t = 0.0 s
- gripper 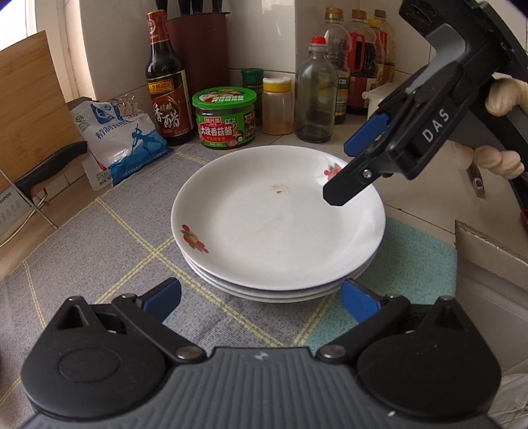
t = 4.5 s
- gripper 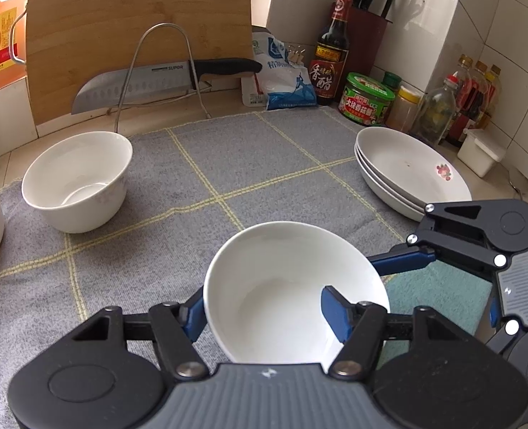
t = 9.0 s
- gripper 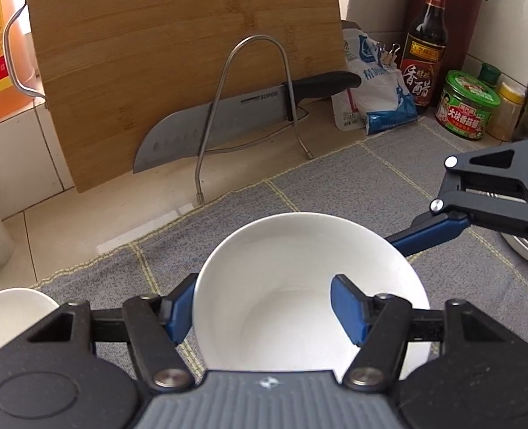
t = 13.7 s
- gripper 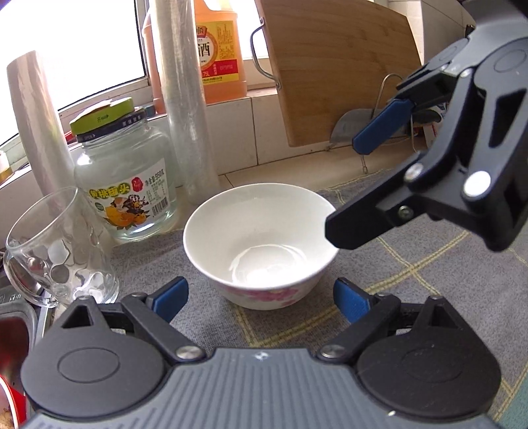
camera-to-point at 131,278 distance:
20.9 centimeters
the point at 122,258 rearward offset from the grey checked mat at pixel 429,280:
5.5 centimeters
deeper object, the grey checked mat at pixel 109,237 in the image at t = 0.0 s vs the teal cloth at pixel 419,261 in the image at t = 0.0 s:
The grey checked mat
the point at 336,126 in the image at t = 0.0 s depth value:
43.5 centimeters
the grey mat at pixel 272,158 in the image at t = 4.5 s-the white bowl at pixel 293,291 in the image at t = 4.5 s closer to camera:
The white bowl
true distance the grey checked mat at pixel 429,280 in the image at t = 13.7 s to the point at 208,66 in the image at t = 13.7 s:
35.3 centimeters
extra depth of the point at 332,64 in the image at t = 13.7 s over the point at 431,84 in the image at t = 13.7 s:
17.2 centimeters
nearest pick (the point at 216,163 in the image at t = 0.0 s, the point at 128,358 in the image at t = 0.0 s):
The point at 128,358 in the image at t = 0.0 s
